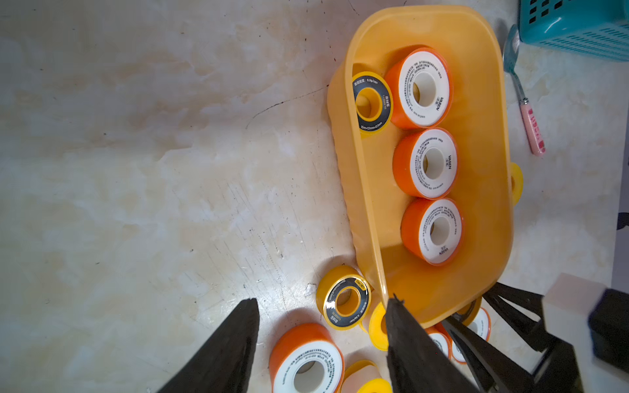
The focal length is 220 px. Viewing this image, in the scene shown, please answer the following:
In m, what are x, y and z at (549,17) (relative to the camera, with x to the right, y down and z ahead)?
(0.277, -0.192, 0.260)

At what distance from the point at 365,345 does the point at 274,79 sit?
0.915 ft

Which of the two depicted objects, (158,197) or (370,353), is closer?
(158,197)

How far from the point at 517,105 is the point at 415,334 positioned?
0.365 metres

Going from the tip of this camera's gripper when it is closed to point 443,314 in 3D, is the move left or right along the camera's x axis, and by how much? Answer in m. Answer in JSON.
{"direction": "right", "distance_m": 0.119}

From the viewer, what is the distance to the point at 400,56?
0.222 m

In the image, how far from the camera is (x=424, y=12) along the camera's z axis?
17.1 cm

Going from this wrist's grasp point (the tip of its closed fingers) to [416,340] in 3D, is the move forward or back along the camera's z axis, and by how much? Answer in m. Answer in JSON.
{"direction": "back", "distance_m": 0.025}

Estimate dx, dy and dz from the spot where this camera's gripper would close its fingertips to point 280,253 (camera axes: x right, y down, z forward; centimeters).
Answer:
(-3.4, 0.5, 11.1)

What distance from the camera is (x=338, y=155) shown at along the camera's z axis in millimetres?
207

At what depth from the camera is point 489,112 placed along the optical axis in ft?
0.726

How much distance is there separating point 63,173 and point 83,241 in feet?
0.150

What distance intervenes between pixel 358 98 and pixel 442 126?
0.114 m

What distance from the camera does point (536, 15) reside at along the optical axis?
0.272m

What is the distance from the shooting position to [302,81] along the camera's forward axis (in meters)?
0.199

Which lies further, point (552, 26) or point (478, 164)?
point (552, 26)

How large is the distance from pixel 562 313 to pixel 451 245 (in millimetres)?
112

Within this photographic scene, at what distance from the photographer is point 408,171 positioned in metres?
0.221

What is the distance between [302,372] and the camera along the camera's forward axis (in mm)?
206

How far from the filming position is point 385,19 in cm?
15.8

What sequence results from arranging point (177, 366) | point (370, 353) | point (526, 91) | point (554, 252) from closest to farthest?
1. point (177, 366)
2. point (370, 353)
3. point (526, 91)
4. point (554, 252)

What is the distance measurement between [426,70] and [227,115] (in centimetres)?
19.5

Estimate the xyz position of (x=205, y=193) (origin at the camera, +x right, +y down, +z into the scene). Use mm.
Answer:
(-90, 2, 180)

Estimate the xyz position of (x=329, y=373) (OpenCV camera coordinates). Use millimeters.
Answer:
(13, 162, 208)

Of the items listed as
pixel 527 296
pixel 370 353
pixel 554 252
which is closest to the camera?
pixel 527 296

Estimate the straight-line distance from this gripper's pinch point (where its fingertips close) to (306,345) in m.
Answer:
0.128
